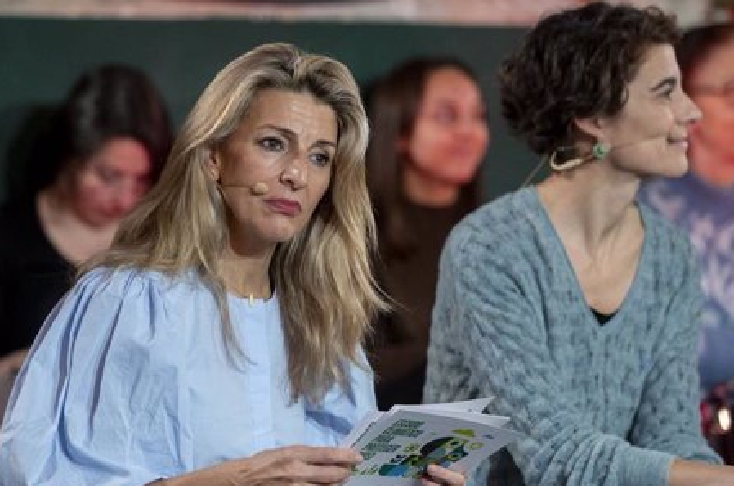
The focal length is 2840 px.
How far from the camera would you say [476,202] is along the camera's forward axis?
316 inches

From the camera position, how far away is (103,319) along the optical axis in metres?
4.00

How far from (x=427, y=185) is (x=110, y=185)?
36.9 inches

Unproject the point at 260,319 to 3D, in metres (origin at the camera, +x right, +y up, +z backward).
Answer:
(-0.16, -0.12, -4.29)

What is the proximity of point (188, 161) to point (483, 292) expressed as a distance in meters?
0.74

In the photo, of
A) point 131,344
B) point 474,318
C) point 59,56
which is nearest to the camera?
point 131,344

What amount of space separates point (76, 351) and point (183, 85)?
392 cm

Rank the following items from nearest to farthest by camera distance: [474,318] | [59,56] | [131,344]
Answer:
[131,344] → [474,318] → [59,56]

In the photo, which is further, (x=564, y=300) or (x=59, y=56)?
(x=59, y=56)

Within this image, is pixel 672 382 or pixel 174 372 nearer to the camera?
pixel 174 372

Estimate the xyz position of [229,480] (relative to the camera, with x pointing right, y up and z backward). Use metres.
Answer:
(-0.18, -0.32, -3.78)

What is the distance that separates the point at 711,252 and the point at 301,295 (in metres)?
4.03

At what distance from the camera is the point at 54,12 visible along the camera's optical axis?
305 inches

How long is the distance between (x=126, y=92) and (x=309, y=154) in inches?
136

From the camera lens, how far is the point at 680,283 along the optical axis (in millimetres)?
5092

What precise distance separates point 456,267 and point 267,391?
2.23 ft

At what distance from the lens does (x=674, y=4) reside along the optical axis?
832 centimetres

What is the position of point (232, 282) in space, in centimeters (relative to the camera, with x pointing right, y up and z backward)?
(-20, -6, -428)

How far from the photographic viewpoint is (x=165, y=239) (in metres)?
4.18

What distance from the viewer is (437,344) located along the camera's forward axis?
4972 mm

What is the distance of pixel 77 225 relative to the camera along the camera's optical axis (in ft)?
24.9

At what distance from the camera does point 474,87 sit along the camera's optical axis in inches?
316
